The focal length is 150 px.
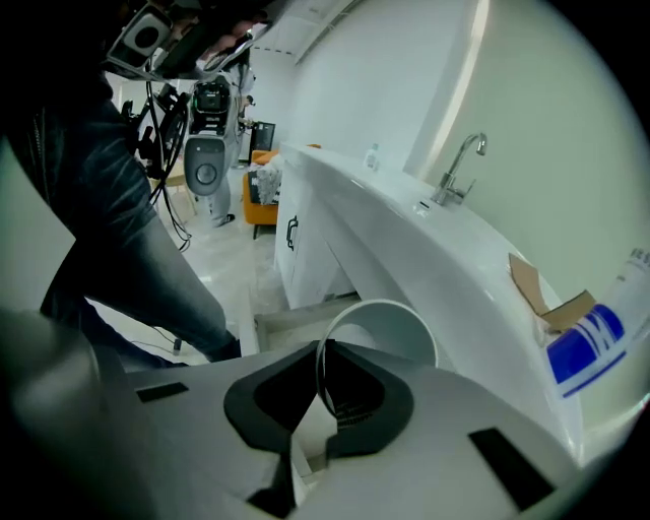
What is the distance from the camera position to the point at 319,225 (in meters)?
0.343

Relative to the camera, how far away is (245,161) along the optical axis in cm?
283.6

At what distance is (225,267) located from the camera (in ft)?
3.145

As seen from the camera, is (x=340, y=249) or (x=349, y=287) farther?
(x=349, y=287)

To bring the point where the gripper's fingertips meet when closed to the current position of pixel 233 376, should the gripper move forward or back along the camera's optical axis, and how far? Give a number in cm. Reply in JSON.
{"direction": "back", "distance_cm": 5.1}

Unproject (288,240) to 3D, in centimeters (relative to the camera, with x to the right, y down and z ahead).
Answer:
(-13.1, -9.1, 54.0)

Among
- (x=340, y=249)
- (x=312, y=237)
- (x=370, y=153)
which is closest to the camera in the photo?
(x=340, y=249)

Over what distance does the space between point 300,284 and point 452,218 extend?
0.550 meters

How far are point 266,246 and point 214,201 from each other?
602 mm

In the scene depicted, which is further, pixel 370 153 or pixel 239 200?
pixel 239 200

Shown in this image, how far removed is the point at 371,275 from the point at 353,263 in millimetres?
42

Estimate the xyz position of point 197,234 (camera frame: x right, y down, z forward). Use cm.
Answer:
(-111.1, -27.1, 108.6)

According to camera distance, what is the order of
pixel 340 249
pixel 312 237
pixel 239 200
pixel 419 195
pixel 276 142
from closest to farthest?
pixel 340 249 < pixel 312 237 < pixel 419 195 < pixel 239 200 < pixel 276 142

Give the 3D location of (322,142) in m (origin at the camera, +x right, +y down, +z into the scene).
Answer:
(-0.022, -1.190, 1.241)

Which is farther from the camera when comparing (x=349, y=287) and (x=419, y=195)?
(x=419, y=195)

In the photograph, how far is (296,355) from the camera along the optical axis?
82mm

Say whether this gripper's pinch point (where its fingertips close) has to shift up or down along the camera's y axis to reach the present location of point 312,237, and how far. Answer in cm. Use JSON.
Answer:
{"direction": "up", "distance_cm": 12.5}

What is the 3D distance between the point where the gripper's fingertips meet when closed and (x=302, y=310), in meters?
0.175

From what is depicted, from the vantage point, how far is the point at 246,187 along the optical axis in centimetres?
94.5

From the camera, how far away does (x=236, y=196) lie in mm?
1655

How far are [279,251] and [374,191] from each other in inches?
29.29

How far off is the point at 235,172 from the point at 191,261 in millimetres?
2246

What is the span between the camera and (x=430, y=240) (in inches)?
3.90

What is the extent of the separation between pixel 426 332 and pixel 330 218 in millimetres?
247

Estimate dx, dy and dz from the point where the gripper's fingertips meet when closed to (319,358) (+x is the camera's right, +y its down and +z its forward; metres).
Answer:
(0.003, 0.011, -0.011)

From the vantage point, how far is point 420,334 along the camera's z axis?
110mm

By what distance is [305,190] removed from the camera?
0.403 m
